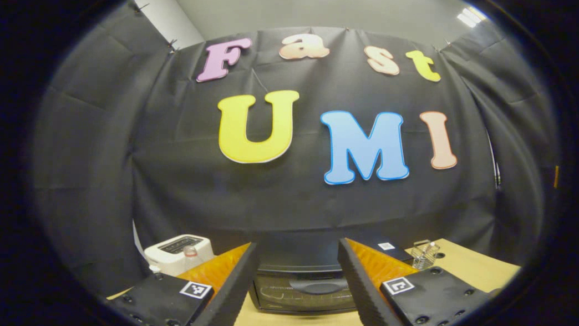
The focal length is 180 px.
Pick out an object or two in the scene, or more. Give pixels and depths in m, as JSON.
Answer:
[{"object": "closed electric oven", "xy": [306, 289], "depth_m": 0.263}]

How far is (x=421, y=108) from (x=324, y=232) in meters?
0.817

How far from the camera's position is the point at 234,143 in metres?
0.680

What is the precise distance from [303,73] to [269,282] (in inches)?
35.23

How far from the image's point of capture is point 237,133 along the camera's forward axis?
2.262ft

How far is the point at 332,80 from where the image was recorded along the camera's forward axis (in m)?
0.728

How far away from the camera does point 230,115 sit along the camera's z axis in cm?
71.1

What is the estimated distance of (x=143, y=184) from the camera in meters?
0.654

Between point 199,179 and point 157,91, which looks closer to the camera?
point 199,179

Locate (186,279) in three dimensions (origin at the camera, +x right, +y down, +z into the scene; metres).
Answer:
(-0.062, 0.079, 0.071)

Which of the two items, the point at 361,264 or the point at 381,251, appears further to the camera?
the point at 381,251

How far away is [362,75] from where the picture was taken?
0.728 meters

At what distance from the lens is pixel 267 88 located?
74.2 centimetres

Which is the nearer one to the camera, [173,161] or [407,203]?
[407,203]

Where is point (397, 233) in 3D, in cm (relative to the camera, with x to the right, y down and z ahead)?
(44.0, 32.9, 57.7)

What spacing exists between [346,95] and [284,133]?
0.347 metres

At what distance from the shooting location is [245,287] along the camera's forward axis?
0.093 metres

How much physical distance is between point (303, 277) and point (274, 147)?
50.9 cm
